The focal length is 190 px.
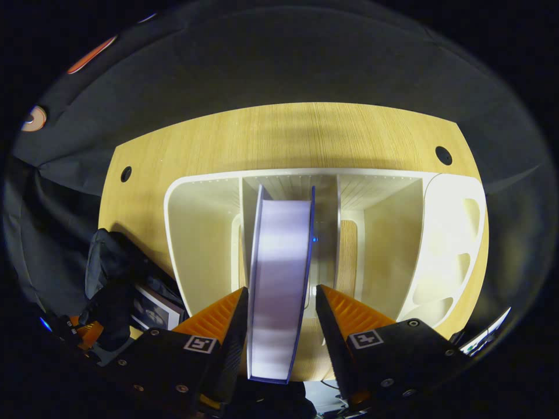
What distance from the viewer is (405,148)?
0.308m

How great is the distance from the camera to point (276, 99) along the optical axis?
344 mm

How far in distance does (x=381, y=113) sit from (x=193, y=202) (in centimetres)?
43.0

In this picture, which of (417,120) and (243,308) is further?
(417,120)

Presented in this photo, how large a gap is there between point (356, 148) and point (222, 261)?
1.134 feet

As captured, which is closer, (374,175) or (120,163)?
(374,175)

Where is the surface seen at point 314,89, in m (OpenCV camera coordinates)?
(0.071, -0.275, 0.296)

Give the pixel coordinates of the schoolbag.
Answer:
(111,273)

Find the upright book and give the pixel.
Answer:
(280,273)

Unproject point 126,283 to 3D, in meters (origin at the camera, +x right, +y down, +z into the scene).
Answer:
(-0.357, 0.192, 0.288)

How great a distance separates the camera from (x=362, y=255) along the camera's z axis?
29.6cm

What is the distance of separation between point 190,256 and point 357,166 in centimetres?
32.4

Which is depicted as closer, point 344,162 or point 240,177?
point 240,177

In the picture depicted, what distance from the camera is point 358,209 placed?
0.984 feet

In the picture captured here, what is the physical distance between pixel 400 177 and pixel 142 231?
528mm

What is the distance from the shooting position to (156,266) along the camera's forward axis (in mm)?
336

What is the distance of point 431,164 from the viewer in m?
0.294

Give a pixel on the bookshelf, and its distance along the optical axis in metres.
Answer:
[204, 233], 0.248 metres

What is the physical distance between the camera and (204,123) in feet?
1.303

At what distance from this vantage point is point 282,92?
31.3 cm
